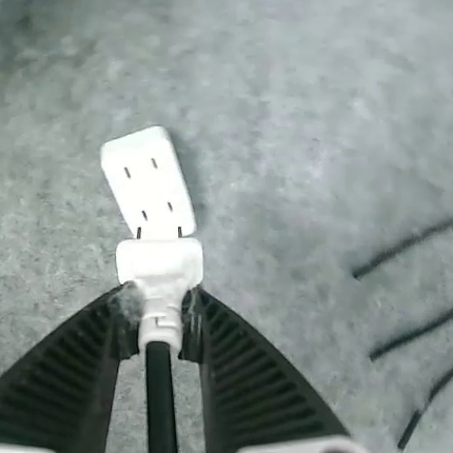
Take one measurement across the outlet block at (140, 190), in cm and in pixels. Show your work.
Actual span ≈ 3.1 cm
Edge pixels: (115, 199), (182, 177)
Apparent span = √((182 - 115)² + (199 - 177)²) = 71 px
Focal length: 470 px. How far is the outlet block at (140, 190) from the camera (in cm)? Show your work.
Depth = focal length × actual span / apparent span = 470 × 3.1 / 71 = 20.5 cm
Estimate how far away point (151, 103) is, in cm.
21.6
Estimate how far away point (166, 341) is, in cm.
11.4
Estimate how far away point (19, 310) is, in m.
0.25
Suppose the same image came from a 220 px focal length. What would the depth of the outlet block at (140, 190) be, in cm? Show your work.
Depth = focal length × actual span / apparent span = 220 × 3.1 / 71 = 9.6 cm
